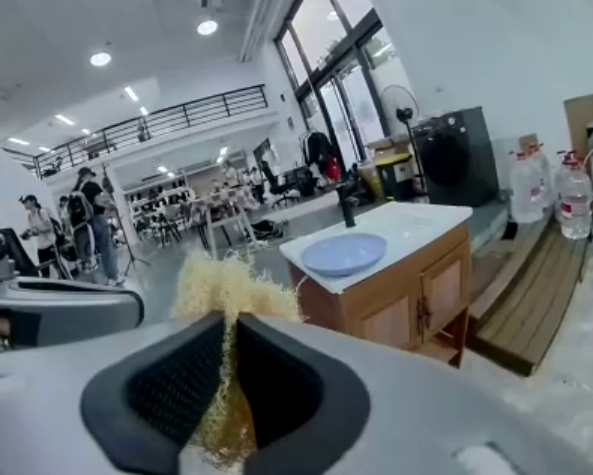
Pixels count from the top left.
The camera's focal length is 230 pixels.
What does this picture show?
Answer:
A gripper with black fingers holds a pale yellow, fibrous object near a wooden cabinet with a white top and a blue basin, in a large bright room with people and a balcony in the background.
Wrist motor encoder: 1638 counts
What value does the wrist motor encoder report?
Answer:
1638 counts
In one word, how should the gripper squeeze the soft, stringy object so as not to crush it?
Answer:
Gently
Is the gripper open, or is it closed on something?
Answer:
It is closed on a fibrous object.
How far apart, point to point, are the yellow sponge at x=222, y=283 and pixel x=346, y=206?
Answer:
0.86 metres
